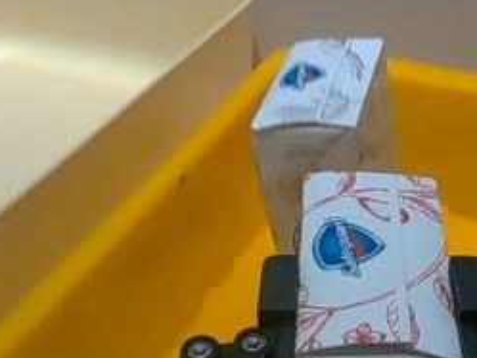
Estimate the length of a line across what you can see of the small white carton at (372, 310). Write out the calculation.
Physical size ≈ 3.3 cm
Opposite edges: (298, 307), (455, 315)
Size in pixels = √((455 - 298)² + (315 - 307)²) = 157 px
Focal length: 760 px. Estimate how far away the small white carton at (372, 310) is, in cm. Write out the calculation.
Distance from the camera = focal length × physical size / size in pixels = 760 × 3.3 / 157 = 16.0 cm
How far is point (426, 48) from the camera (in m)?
0.397
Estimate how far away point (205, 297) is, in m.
0.305
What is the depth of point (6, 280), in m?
0.244
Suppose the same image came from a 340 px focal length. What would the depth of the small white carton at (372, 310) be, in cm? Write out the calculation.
Distance from the camera = focal length × physical size / size in pixels = 340 × 3.3 / 157 = 7.1 cm
